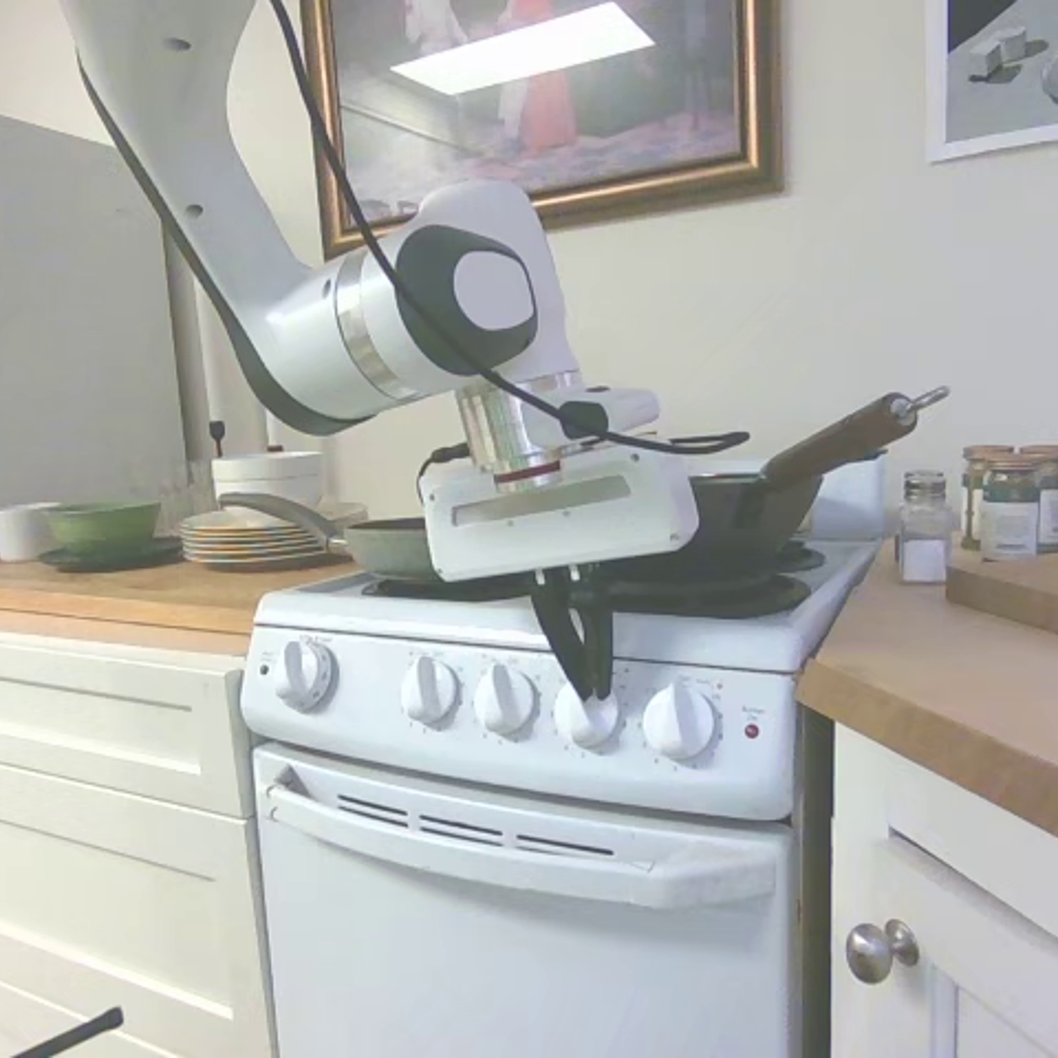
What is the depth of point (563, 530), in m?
0.582
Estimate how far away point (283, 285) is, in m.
0.529
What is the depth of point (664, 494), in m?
0.536
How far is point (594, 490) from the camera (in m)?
0.567
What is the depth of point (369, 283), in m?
0.473
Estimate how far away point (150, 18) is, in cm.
40.0
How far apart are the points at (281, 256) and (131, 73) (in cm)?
13.1
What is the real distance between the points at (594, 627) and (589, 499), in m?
0.091
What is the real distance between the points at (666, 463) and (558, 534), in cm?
8.9
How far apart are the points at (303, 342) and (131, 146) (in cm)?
13.3
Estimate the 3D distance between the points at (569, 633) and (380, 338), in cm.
24.6
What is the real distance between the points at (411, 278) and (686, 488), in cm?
21.6
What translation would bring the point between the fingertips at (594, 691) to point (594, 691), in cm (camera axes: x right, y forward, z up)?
-0.1, -1.3, 0.2
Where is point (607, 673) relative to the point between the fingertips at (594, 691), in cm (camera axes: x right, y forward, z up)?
0.9, -0.4, 1.3
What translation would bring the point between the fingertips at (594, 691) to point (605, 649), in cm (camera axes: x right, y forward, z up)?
0.7, -0.8, 3.1
